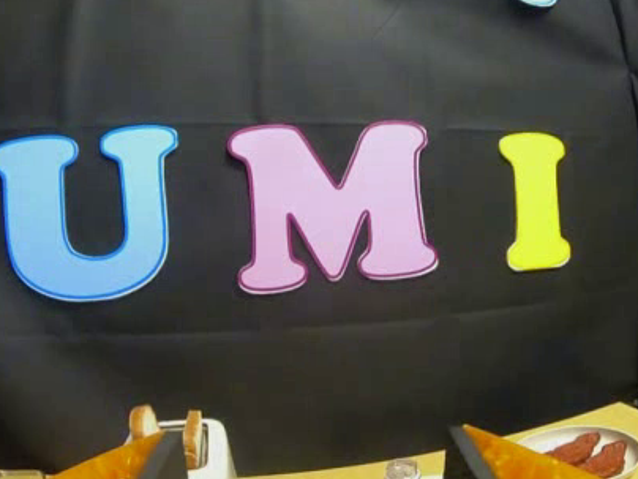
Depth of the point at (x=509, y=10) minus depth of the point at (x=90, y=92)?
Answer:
22.2 cm
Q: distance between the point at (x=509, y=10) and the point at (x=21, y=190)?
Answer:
101.5 cm
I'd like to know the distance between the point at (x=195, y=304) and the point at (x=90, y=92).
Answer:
41.4 cm
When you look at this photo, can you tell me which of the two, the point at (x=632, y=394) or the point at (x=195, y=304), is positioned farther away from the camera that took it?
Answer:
the point at (x=632, y=394)
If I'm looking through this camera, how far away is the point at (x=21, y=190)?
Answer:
69.1 cm
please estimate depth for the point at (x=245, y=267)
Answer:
77.6 cm
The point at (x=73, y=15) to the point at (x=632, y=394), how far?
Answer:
144.3 cm
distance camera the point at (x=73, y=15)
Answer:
72.5 cm
